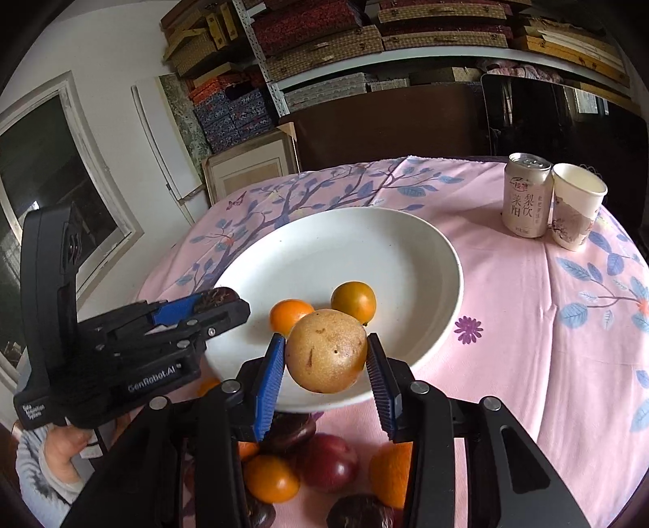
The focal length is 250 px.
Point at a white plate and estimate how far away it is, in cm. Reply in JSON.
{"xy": [395, 252], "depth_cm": 26.9}
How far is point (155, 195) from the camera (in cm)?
109.9
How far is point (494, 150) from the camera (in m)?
0.716
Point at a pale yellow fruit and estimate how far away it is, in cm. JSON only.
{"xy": [325, 351], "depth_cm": 10.4}
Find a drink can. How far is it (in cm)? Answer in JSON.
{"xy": [528, 180], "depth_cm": 18.4}
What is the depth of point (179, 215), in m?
1.261
